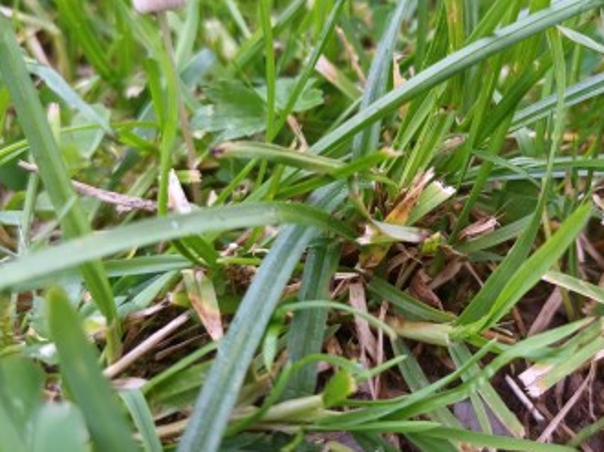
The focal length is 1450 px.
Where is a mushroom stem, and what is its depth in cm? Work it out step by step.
Pixel: (180, 103)
Endpoints: (161, 13), (198, 198)
Apparent size = √((198 - 161)² + (198 - 13)²) = 189 px
Real size ≈ 3.4 cm
Distance from the camera = focal length · real size / apparent size = 1450 · 3.4 / 189 = 26.1 cm
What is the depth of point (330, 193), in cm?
25.2
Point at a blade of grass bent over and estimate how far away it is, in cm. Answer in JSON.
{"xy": [237, 363], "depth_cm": 22.1}
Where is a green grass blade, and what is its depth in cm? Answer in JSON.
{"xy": [136, 238], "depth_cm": 20.3}
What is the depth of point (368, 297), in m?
0.25
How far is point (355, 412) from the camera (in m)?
0.23
